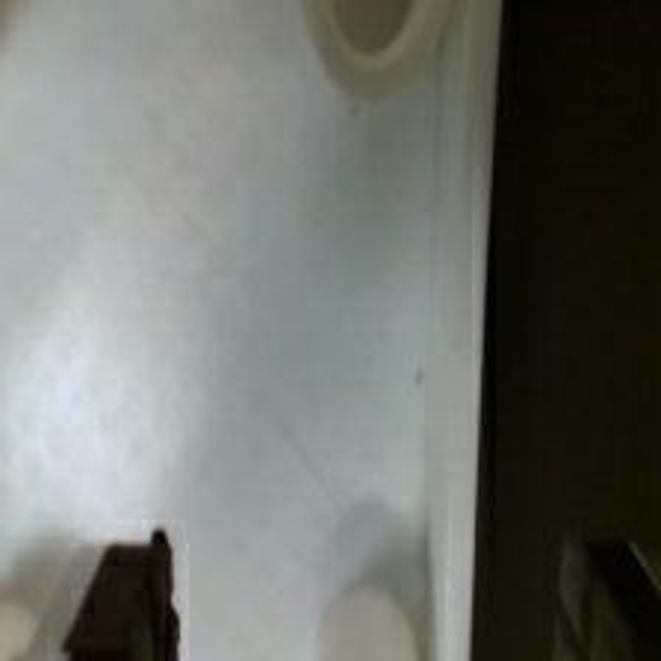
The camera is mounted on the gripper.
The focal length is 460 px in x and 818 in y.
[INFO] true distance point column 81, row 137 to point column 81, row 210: 0.5 inches
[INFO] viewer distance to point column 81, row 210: 5.3 inches
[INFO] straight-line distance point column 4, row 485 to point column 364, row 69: 5.1 inches
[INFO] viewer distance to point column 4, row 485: 5.6 inches
